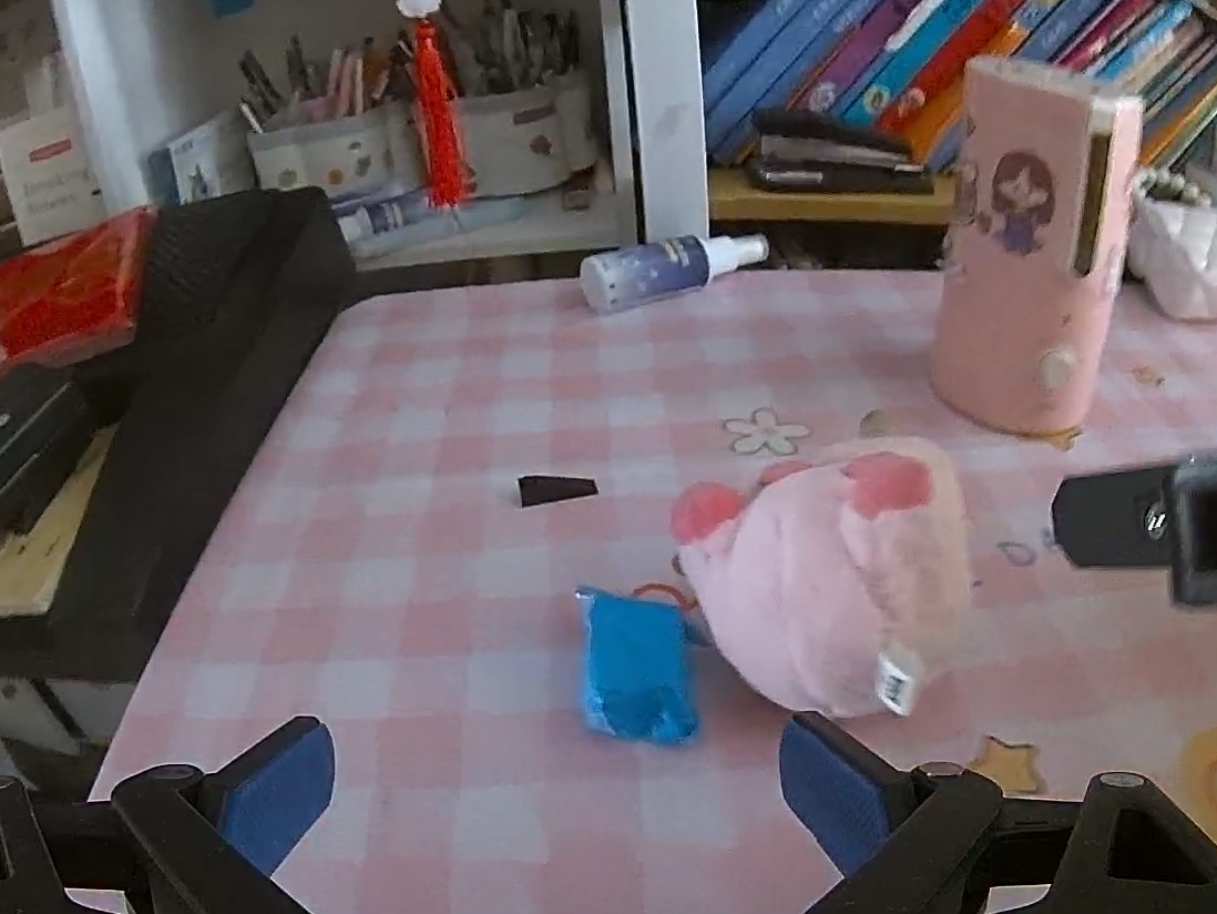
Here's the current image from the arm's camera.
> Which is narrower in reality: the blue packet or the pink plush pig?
the blue packet
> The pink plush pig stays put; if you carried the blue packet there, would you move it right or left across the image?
right
